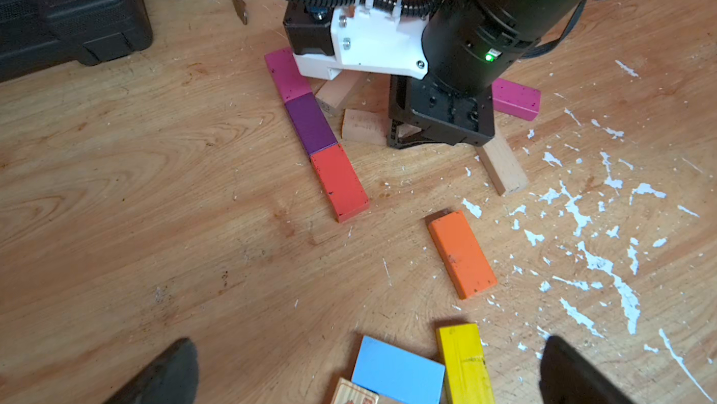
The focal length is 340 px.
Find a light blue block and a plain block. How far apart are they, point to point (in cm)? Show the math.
Light blue block: pixel (395, 373), depth: about 23.5 cm
Plain block: pixel (317, 137), depth: about 30.8 cm
Offset across the image: about 16.9 cm
Depth offset = 30.8 - 23.5 = 7.3 cm
Distance = sqrt(offset across the image^2 + depth offset^2) = sqrt(16.9^2 + 7.3^2) = 18.4 cm
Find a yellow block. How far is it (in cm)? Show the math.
Pixel: (460, 341)
Edges: (445, 382), (488, 373)
Span in the image = sqrt((488 - 445)^2 + (382 - 373)^2) = 44 px
Real span: about 3.0 cm
Distance = focal length * real span / span in the image = 340 * 3.0 / 44 = 23.2 cm
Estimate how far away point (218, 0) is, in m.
0.39
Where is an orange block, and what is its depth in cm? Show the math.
Pixel: (470, 271)
Edges: (444, 262), (479, 245)
Span in the image = sqrt((479 - 444)^2 + (262 - 245)^2) = 39 px
Real span: about 3.2 cm
Distance = focal length * real span / span in the image = 340 * 3.2 / 39 = 27.9 cm
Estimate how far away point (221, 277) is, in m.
0.27
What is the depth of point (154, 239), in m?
0.28
